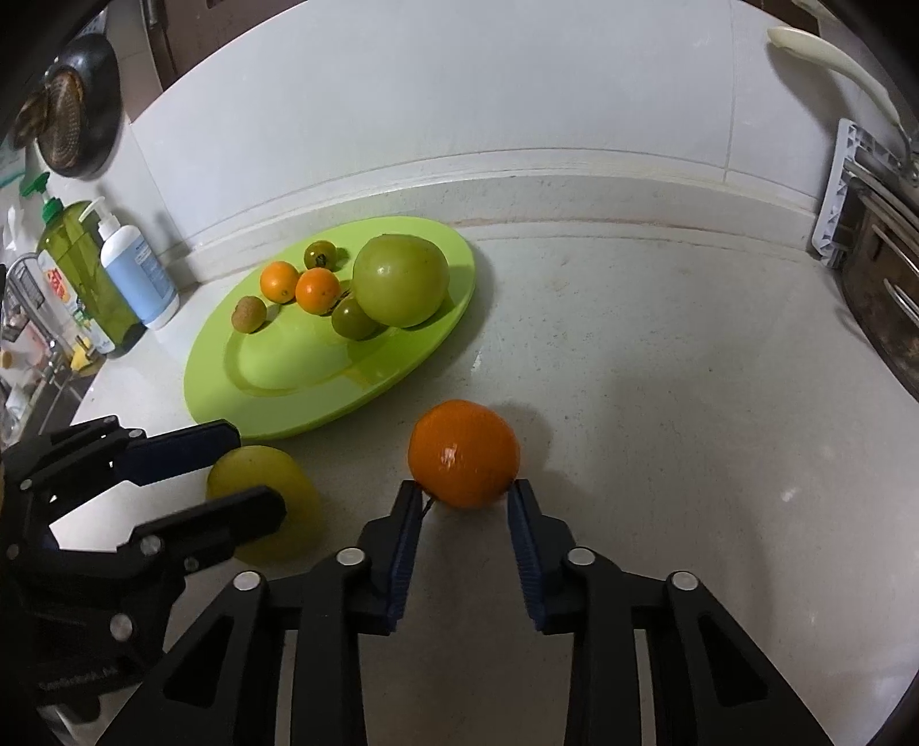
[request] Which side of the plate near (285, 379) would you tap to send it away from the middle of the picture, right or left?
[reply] right
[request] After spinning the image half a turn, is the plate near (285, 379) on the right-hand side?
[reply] yes
